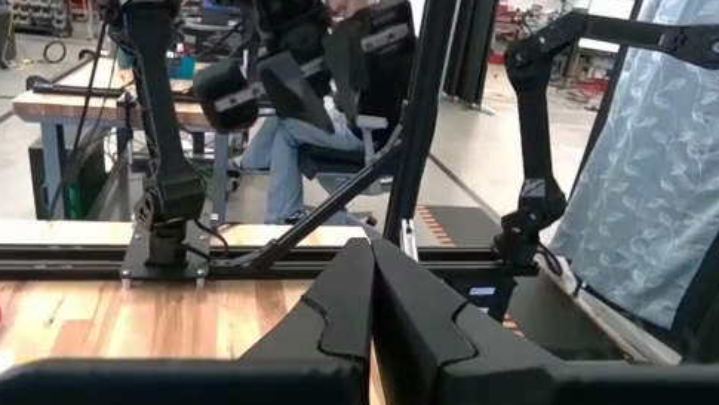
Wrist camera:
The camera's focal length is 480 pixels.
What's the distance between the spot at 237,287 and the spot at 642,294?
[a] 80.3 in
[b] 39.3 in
[a] 80.3 in
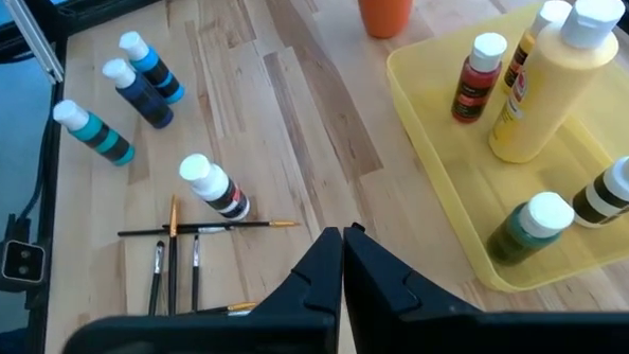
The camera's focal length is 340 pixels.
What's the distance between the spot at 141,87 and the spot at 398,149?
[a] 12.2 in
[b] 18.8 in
[a] 12.2 in
